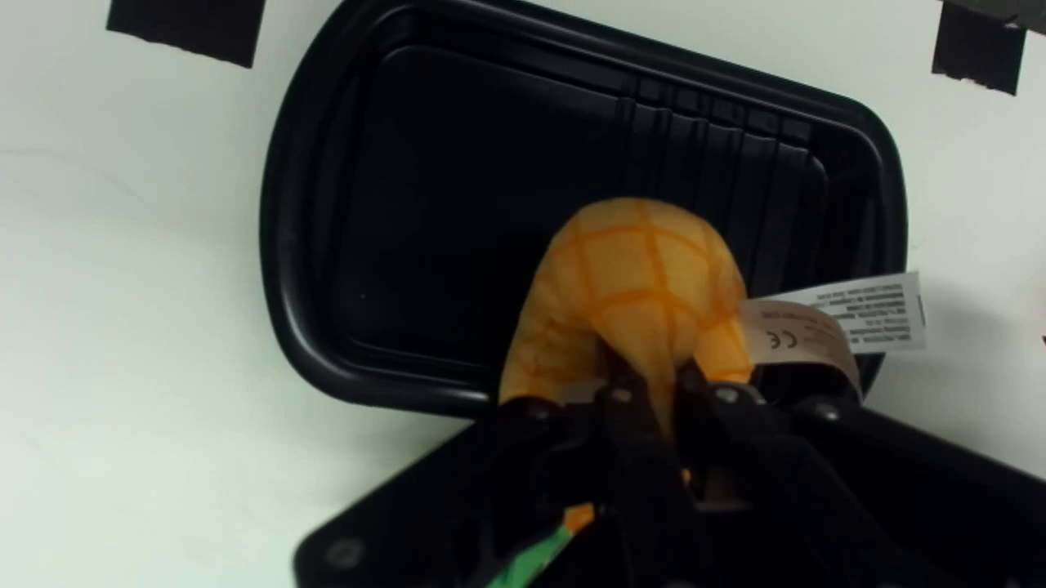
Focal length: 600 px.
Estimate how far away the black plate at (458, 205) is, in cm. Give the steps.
True size ≈ 24.8 cm
Edge pixels: (261, 209), (907, 209)
Size in the image = 907 − 261 = 646 px
Depth = focal length × true size / size in the image = 600 × 24.8 / 646 = 23.0 cm
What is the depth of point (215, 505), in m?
0.225
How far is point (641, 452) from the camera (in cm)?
10.1
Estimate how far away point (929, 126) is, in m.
0.274
